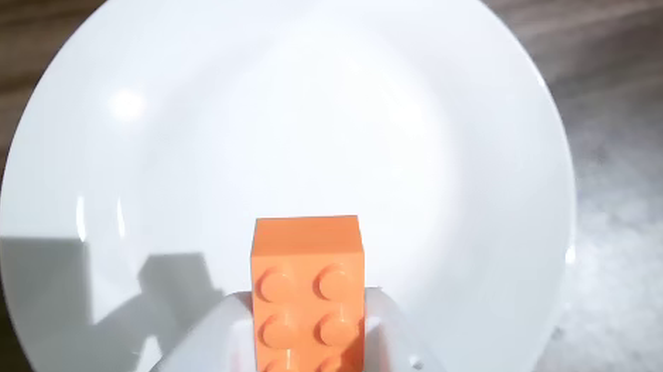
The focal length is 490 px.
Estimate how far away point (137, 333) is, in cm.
13.8
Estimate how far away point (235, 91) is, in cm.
16.8
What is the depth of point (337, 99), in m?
0.169
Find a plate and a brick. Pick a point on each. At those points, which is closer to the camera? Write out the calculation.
Plate: pixel (178, 113), depth ~ 16.4 cm
Brick: pixel (306, 320), depth ~ 7.8 cm
Compare the depths: 7.8 < 16.4
Answer: brick
